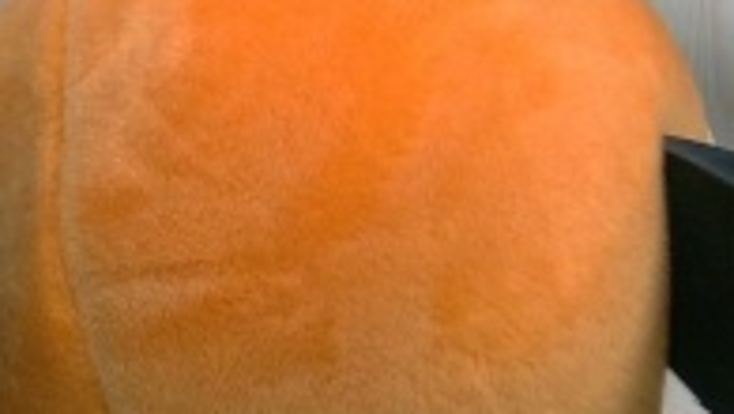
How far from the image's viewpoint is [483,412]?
79mm

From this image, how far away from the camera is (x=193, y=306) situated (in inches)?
3.00

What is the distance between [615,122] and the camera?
0.093 m

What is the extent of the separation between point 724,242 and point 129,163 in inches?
2.33

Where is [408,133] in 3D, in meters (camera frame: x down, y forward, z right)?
(-0.007, 0.083, 0.004)

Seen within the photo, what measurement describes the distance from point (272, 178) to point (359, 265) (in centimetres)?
1.2

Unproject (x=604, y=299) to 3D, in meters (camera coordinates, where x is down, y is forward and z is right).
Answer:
(0.009, 0.086, 0.023)

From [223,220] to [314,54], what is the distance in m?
0.019

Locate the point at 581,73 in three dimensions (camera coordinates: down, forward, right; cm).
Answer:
(-1.5, 9.2, 2.3)

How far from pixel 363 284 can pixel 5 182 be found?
3.8 centimetres

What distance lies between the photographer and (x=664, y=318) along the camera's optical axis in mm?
94

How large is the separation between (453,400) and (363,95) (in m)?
0.030

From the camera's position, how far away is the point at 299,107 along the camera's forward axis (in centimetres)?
8.1

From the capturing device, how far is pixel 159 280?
7.6 centimetres

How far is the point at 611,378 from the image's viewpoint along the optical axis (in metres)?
0.086

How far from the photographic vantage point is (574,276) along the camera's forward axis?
3.32 inches

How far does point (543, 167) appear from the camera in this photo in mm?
87
